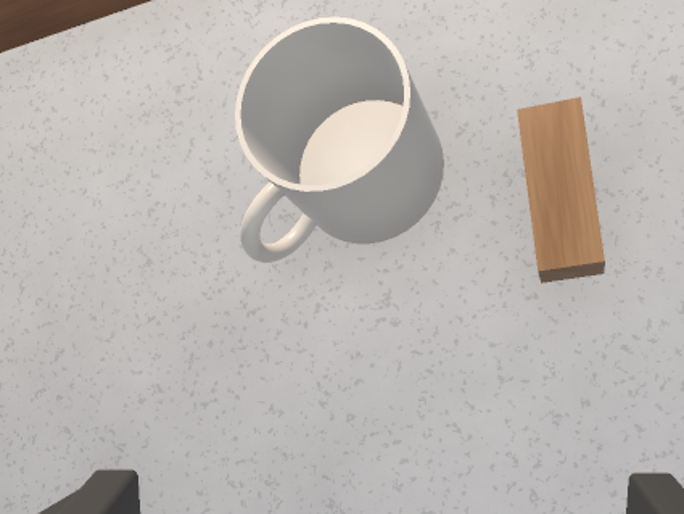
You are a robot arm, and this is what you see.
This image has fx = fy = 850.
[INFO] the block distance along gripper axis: 29.1 cm
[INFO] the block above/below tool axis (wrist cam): 4.6 cm up
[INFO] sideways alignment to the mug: 2.9 cm left
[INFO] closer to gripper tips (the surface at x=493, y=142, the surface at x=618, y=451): the surface at x=618, y=451
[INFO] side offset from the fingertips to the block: 9.2 cm right
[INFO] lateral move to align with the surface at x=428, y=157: 2.4 cm right
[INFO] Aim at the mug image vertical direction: up
